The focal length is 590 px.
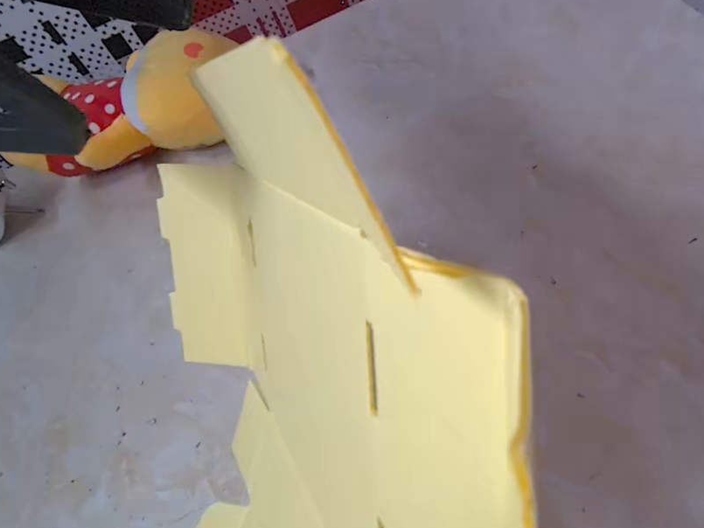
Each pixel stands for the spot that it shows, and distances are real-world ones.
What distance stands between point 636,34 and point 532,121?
0.13m

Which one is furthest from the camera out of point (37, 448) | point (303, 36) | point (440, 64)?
point (303, 36)

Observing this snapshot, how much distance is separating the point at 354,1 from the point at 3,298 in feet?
1.49

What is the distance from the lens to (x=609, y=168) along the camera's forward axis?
40.4cm

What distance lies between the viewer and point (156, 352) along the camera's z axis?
45.0 cm

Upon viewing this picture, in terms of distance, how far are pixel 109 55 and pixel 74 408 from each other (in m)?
0.37

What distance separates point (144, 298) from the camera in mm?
486

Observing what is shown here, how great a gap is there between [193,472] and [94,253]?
223 mm

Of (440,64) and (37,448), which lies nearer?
(37,448)

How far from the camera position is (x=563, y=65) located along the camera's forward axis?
484mm

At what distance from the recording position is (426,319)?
115 mm

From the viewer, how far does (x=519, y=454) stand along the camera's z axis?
0.274 ft

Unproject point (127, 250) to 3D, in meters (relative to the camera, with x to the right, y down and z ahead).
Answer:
(-0.169, -0.010, 0.524)

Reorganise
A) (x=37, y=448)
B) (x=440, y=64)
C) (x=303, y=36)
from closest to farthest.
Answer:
(x=37, y=448)
(x=440, y=64)
(x=303, y=36)

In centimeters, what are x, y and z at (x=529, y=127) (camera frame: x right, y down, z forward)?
(14.4, -10.3, 45.5)

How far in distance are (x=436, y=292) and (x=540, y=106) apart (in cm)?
40.3

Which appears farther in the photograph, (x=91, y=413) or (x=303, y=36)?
(x=303, y=36)

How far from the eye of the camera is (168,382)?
43.1 cm

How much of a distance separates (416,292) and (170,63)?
0.45 m

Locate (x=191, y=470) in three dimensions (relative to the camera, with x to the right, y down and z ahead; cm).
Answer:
(-8.9, 11.5, 38.6)

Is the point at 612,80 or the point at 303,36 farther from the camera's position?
the point at 303,36

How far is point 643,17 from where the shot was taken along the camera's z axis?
1.596ft

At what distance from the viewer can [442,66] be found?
1.762 feet
